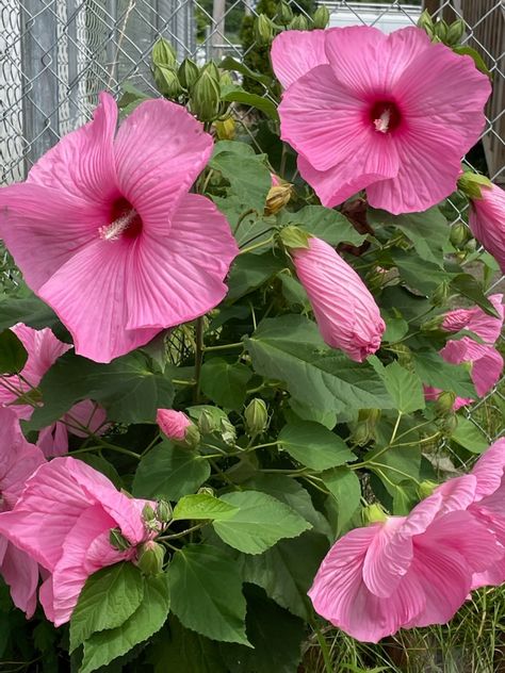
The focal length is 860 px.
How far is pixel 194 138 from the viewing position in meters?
0.70

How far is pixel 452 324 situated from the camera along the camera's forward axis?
3.53ft

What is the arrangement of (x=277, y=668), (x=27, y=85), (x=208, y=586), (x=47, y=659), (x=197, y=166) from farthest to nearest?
(x=27, y=85) > (x=47, y=659) > (x=277, y=668) > (x=208, y=586) > (x=197, y=166)

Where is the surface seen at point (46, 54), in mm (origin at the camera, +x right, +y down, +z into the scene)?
(-493, -675, 2070)

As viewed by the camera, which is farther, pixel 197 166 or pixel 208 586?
pixel 208 586

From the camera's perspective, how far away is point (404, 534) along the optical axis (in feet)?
2.65

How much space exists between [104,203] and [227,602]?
0.39m

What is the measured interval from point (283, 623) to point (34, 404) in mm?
392

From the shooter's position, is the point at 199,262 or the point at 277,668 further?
the point at 277,668

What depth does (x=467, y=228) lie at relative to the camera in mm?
1310

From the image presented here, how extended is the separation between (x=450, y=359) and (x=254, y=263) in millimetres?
453

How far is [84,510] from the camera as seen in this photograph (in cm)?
77

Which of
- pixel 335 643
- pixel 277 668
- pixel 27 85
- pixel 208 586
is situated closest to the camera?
pixel 208 586

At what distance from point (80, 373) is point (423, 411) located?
484 millimetres

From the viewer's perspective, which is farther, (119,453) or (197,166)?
(119,453)

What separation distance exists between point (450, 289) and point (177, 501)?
17.2 inches

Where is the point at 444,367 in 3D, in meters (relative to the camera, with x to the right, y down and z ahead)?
(0.24, 0.04, 1.08)

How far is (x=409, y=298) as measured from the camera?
1.20 m

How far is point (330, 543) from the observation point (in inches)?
38.5

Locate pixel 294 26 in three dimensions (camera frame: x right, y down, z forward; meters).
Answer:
(0.06, -0.41, 1.14)

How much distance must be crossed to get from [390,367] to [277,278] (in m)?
0.18

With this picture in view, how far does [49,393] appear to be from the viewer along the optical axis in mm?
881

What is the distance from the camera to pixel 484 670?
1.60 m
